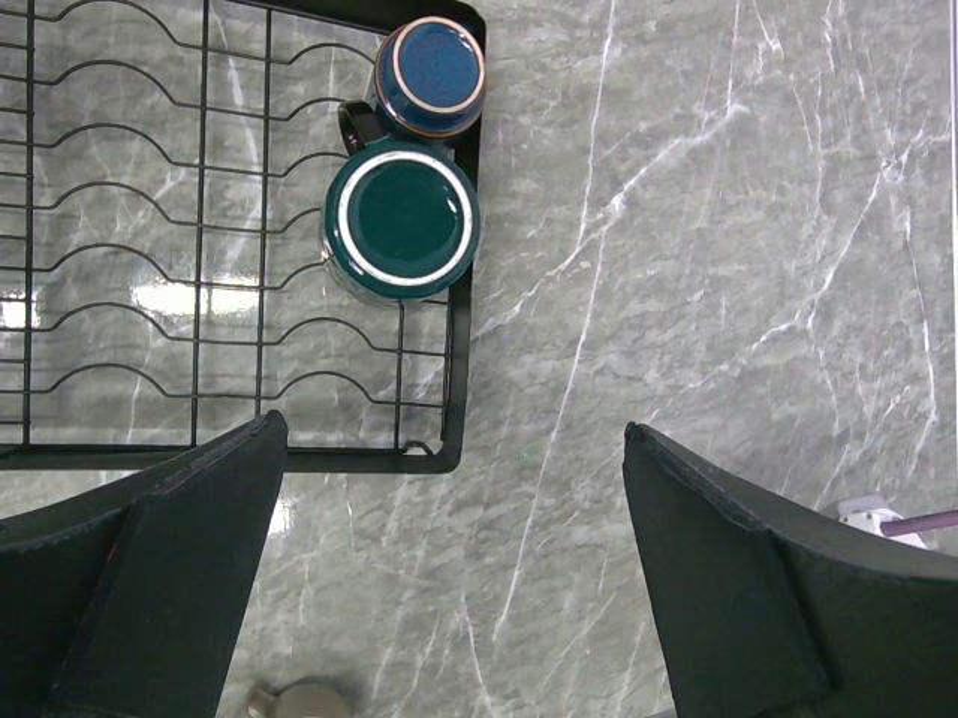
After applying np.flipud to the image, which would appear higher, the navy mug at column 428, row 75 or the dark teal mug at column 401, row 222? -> the dark teal mug
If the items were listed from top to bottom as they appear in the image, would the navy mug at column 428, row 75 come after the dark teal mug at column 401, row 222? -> no
